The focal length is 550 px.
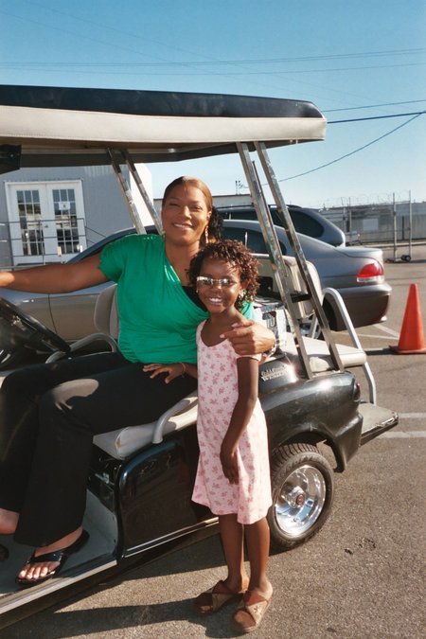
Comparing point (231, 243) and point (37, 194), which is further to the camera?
point (37, 194)

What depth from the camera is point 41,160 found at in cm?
313

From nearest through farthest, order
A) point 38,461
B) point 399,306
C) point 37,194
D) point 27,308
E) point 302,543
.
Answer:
point 38,461 → point 302,543 → point 27,308 → point 399,306 → point 37,194

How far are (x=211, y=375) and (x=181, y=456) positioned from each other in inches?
15.9

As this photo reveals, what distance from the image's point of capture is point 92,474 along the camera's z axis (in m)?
2.44

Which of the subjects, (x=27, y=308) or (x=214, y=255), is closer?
(x=214, y=255)

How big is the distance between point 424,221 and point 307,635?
32.5 meters

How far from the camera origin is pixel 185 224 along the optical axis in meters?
2.41

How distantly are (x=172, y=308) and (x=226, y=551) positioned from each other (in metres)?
1.05

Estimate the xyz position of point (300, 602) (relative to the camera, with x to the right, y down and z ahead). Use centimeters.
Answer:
(38, 123, 239)

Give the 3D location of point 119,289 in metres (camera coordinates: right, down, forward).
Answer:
(-0.43, -0.14, 2.54)

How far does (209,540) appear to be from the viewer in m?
2.92

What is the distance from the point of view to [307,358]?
278cm

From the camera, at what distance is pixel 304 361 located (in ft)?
9.02

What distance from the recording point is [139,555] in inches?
88.0

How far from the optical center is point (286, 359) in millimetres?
2811

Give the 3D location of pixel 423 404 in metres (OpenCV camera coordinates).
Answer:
(1.79, 0.72, 4.66)

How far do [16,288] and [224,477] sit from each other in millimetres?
1312

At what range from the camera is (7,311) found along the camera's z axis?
3.16m

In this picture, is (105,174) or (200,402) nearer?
(200,402)

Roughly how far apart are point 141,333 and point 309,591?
1.38 m

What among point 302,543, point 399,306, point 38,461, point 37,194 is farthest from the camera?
point 37,194

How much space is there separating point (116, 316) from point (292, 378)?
3.92ft
